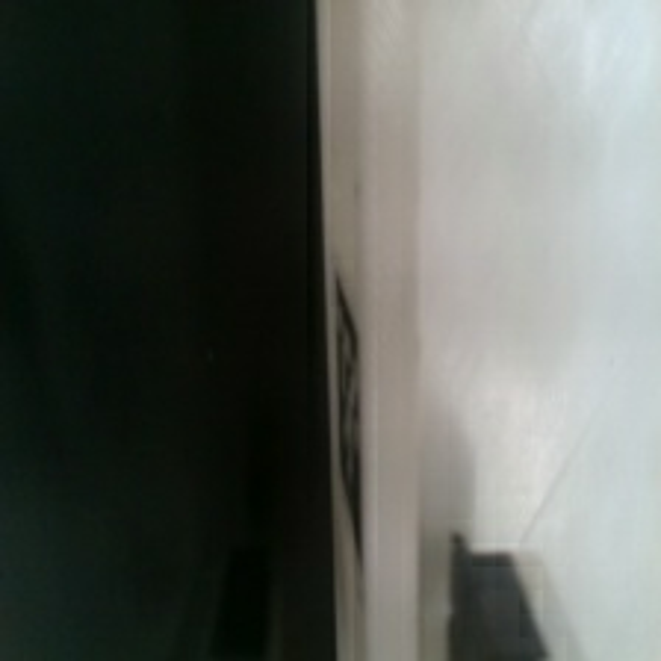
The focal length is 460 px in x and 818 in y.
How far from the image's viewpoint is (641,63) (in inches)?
3.18

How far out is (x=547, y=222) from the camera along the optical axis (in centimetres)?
8.4

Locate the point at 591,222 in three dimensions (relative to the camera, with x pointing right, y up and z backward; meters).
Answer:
(0.047, 0.010, -0.085)

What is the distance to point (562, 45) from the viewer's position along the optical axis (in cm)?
7.8

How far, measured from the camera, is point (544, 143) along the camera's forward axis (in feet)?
0.266

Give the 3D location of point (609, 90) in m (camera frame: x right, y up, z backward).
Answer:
(0.047, 0.023, -0.081)

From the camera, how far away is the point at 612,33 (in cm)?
7.9

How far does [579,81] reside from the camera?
0.262 ft

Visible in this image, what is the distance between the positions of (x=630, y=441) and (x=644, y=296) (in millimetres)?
18

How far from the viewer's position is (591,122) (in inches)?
3.21

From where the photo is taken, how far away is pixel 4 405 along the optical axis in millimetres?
86

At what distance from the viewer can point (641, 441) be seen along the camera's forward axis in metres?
0.096

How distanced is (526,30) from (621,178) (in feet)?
0.081

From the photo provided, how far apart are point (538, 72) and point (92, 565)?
4.00 inches

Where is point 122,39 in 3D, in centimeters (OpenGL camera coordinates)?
(-3.2, 2.4, -7.0)
